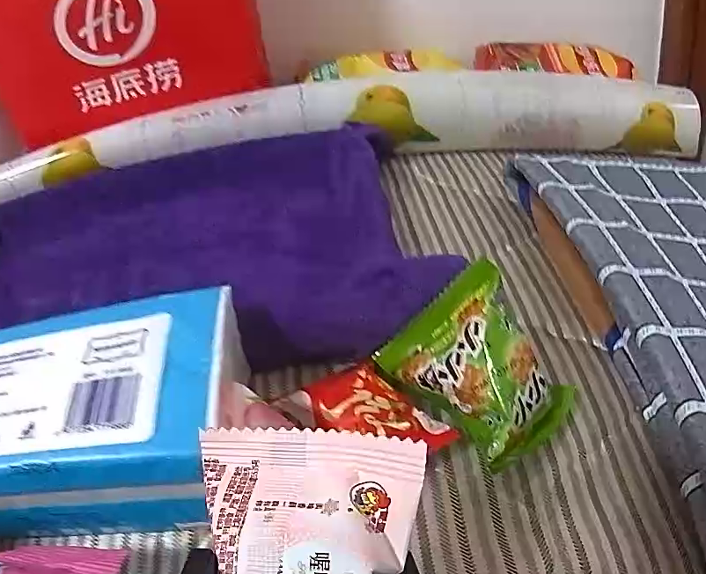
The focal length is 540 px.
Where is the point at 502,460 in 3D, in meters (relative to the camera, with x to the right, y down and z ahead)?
(0.060, 0.066, 0.201)

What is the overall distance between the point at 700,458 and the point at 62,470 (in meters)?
0.247

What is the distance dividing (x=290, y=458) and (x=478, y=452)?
0.139 m

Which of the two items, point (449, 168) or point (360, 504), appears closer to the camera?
point (360, 504)

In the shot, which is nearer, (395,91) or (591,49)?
(395,91)

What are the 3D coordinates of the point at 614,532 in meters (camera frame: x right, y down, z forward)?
(0.112, 0.094, 0.191)

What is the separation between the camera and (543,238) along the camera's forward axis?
1.102 ft

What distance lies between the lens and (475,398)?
8.17 inches

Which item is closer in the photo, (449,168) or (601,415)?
(601,415)

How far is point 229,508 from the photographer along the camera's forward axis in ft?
0.338

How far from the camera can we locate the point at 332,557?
96mm

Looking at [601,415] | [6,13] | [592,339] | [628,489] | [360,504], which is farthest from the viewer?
[6,13]

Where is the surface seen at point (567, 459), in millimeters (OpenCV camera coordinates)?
(97, 72, 220)

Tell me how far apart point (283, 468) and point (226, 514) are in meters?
0.016

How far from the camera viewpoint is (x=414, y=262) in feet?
0.839

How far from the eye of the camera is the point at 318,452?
109 mm

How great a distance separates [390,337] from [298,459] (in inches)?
5.80

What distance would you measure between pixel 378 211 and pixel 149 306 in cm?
15.1

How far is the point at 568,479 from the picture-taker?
0.698ft

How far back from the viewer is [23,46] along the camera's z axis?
368 mm

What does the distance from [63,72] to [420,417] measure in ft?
1.321

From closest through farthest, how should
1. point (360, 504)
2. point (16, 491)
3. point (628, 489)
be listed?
point (360, 504)
point (16, 491)
point (628, 489)

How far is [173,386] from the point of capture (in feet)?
0.615
